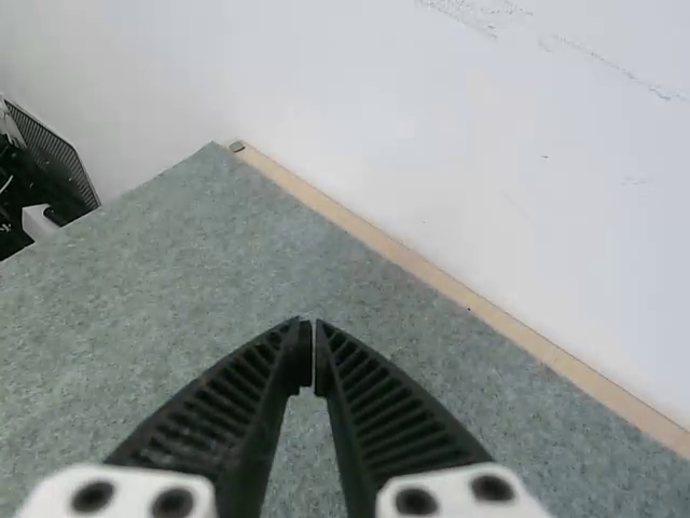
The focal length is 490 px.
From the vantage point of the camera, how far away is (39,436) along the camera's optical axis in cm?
35.0

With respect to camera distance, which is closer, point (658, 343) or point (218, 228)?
point (658, 343)

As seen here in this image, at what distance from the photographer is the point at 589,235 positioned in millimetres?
331

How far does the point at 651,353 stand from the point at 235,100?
16.86 inches

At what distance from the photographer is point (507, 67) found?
30.2 centimetres

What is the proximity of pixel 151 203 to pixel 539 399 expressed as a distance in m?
0.39

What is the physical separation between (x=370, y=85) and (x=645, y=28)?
18.6 cm

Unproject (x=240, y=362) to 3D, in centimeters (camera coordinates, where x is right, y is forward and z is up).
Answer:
(-2.2, 10.8, -2.4)

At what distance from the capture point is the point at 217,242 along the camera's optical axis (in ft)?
1.49

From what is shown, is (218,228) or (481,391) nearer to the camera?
(481,391)

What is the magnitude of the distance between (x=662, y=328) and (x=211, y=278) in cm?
34.7

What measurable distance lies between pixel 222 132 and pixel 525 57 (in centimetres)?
35.4

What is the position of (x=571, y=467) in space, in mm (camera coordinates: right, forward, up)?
(163, 344, -149)

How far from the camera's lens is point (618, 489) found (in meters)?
0.34

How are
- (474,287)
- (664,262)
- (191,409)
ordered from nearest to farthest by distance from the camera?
(191,409) < (664,262) < (474,287)

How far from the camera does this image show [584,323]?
0.38 metres

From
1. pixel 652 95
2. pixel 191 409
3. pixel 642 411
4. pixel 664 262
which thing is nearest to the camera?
pixel 191 409

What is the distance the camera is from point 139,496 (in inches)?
2.81

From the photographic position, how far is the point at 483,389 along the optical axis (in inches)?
14.82

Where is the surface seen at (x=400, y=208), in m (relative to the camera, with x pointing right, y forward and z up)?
(0.055, 0.436, 0.040)

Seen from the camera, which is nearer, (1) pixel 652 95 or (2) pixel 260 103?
(1) pixel 652 95

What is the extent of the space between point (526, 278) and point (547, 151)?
11.3cm

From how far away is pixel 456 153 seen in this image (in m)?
0.36
